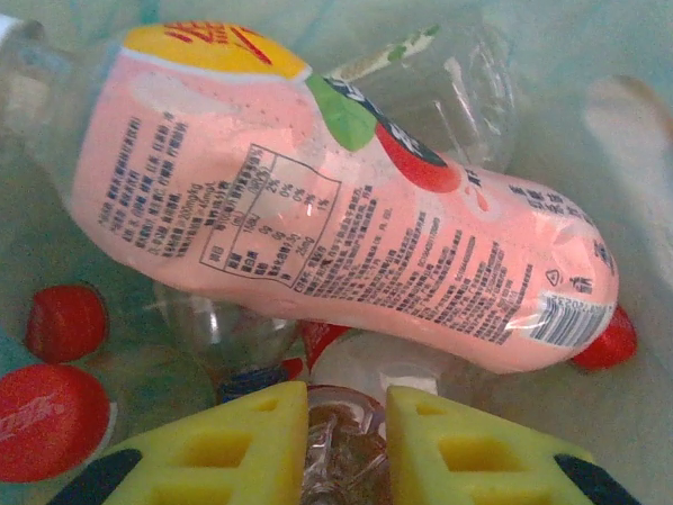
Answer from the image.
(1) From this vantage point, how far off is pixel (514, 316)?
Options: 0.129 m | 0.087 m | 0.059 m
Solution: 0.129 m
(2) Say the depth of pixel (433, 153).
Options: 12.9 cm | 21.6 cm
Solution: 12.9 cm
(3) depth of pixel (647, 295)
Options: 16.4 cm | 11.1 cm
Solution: 16.4 cm
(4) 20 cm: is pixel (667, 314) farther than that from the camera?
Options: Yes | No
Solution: No
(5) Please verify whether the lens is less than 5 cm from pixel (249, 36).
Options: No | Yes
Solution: No
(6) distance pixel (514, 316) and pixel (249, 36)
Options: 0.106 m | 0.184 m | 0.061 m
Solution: 0.106 m
